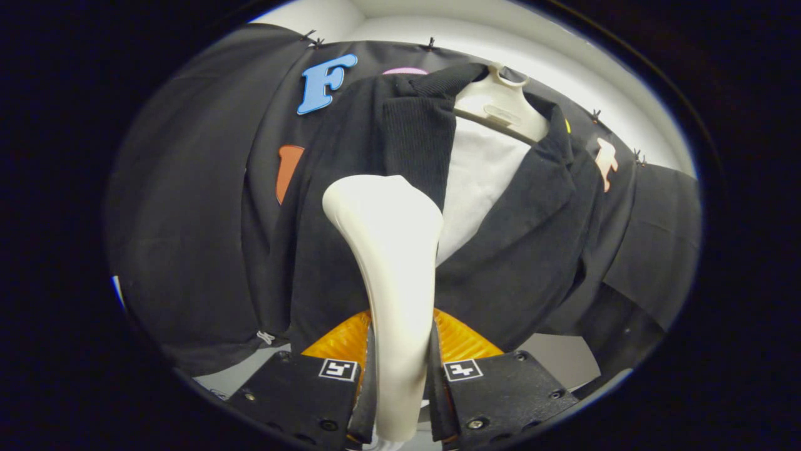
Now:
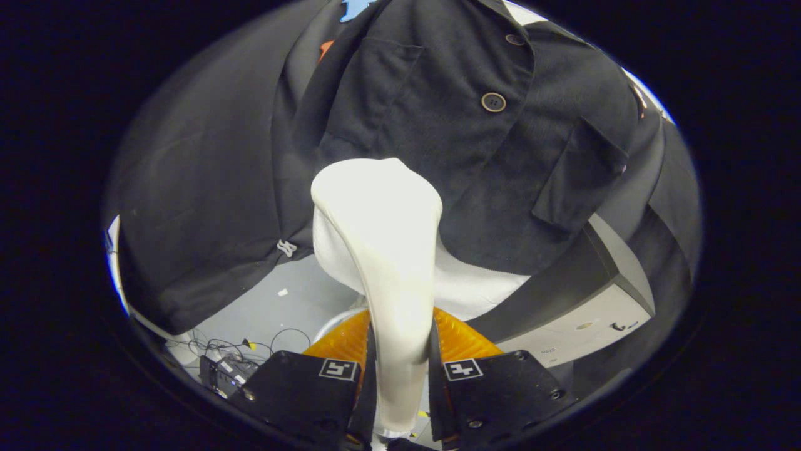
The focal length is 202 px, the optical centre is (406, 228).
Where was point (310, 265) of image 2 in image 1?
hidden
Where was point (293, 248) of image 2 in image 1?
[271, 337]
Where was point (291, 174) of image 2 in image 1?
[264, 282]
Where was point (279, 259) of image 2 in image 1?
[259, 344]
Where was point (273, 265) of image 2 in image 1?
[255, 349]
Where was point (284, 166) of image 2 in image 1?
[258, 276]
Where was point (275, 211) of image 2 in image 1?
[253, 309]
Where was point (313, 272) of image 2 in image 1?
hidden
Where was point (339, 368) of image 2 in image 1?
on the gripper
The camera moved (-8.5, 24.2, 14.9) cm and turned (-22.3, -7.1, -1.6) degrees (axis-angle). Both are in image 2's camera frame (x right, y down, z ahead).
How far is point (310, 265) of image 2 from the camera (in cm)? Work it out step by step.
Match in image 1: hidden, so can't triangulate
Depth by eye: about 111.2 cm
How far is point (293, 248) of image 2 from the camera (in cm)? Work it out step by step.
Match in image 1: (271, 337)
Lens distortion: too large to triangulate
Depth by eye: about 107.6 cm
